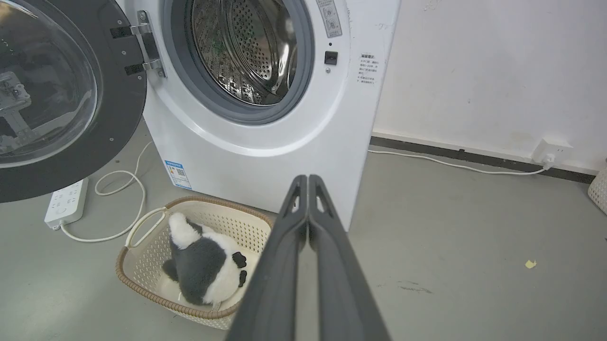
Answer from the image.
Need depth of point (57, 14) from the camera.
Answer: 36.1 centimeters
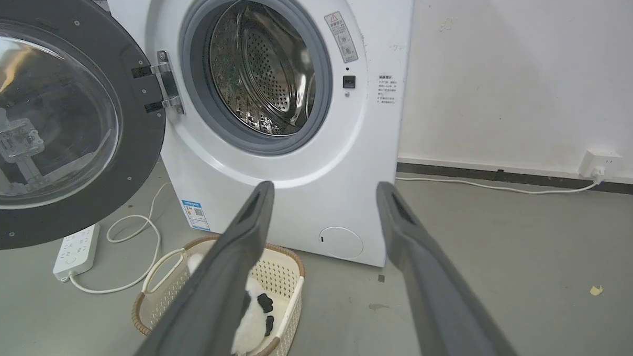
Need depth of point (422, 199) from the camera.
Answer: 93.9 centimeters
